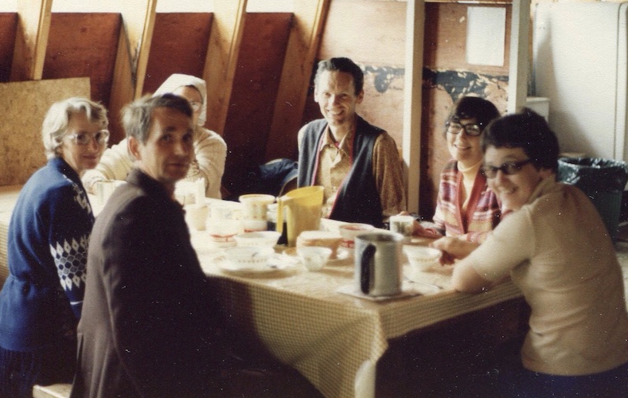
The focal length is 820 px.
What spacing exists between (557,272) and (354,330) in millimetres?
558

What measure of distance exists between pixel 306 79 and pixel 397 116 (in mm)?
790

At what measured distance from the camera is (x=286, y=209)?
2.90m

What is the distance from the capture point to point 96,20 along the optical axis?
479 centimetres

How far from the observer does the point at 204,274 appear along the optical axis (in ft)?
7.82

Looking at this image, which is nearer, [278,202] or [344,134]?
[278,202]

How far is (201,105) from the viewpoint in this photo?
404 centimetres

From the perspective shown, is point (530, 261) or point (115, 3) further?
point (115, 3)

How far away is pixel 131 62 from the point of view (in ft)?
16.2

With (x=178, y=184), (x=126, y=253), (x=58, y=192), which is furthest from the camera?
(x=178, y=184)

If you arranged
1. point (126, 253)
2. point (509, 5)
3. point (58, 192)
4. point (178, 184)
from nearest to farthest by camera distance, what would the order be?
point (126, 253)
point (58, 192)
point (178, 184)
point (509, 5)

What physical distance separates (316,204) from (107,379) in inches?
41.3

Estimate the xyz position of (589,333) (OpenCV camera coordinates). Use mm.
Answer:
(729, 357, 2179)

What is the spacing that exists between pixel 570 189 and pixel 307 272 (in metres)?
0.82

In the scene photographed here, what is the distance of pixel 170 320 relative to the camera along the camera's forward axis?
2.16 m

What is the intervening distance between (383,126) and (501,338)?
9.82 ft

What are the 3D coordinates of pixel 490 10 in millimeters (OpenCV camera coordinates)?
(1059, -1129, 4938)

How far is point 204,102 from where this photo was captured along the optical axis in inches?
161

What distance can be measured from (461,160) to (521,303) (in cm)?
58

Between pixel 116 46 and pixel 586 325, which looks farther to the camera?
pixel 116 46

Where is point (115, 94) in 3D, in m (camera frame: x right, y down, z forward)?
(-1.21, -0.64, 5.04)

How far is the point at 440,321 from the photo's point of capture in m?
2.31

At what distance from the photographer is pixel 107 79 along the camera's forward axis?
199 inches
